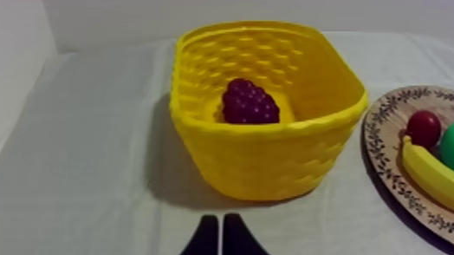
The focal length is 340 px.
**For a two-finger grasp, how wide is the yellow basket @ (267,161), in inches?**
Just about 6.9 inches.

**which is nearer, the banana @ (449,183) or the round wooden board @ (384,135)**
The banana, I think.

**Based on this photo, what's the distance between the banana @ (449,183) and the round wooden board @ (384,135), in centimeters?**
Estimated: 12.1 centimeters.

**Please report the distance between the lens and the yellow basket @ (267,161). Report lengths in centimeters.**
It's roughly 29.3 centimeters from the lens.

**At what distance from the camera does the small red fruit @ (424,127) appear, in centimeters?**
Roughly 36.1 centimeters.

